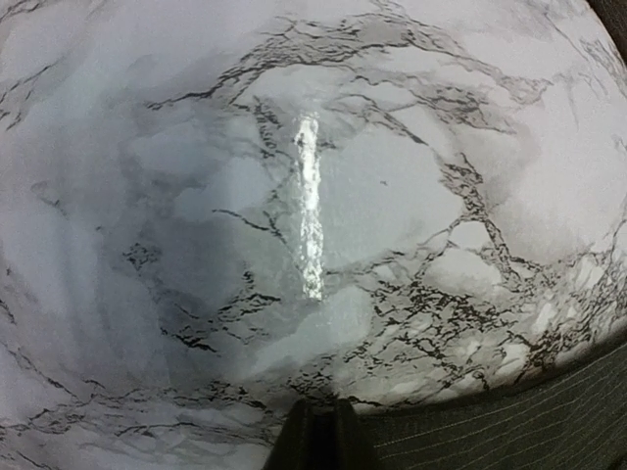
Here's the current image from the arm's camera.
Prompt: How far is the spot at pixel (264, 53) from where the picture was taken, in centimeters? A rough figure will do.
Response: 9 centimeters

Prompt: quick check: the spot at pixel (173, 366) or the spot at pixel (521, 221) closer to cam?
Response: The spot at pixel (173, 366)

Prompt: Depth of the spot at pixel (355, 112) from the viewer, in centimeters? A rough figure will do.
Response: 9 centimeters

Prompt: Tell me the distance from the camera to the spot at pixel (336, 73). In centimeters, please. A rough figure will do.
Response: 9 centimeters

Prompt: How far into the scene is the spot at pixel (368, 333), counting from the camera, in centimeters? A rough figure will do.
Response: 10 centimeters

Prompt: How far back from the lens is the spot at pixel (338, 234), in centimeters? A rough figure will do.
Response: 10 centimeters

Prompt: how far the spot at pixel (338, 234) from the spot at pixel (264, 53)
In centimeters, please. A rough figure will do.
Response: 6 centimeters

